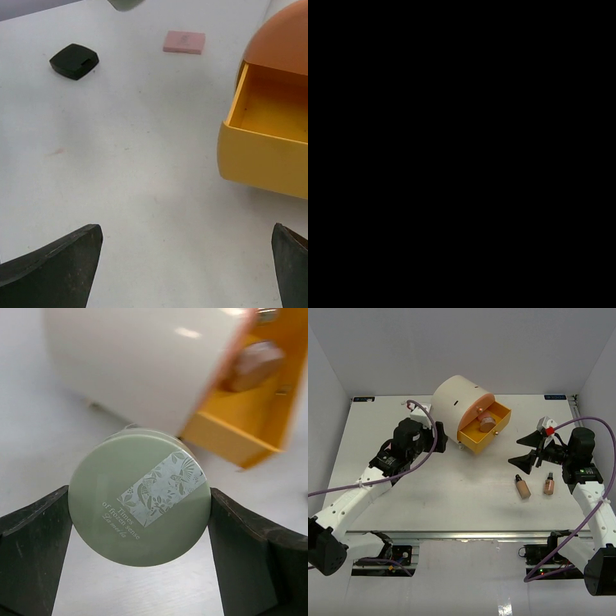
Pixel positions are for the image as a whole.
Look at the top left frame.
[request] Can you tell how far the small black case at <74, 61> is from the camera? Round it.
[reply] Depth: 57 cm.
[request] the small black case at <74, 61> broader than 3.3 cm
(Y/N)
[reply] Y.
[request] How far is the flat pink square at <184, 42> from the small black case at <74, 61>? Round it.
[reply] Best guess: 21 cm.
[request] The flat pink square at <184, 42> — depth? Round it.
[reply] 61 cm from the camera.
